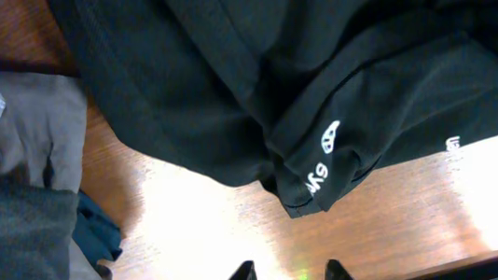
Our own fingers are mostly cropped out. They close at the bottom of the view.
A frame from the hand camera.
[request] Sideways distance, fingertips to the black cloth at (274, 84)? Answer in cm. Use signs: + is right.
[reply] -0.9
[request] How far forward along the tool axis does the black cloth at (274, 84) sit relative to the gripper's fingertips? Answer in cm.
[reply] 8.6
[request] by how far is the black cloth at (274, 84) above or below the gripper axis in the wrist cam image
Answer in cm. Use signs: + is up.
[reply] +4.3
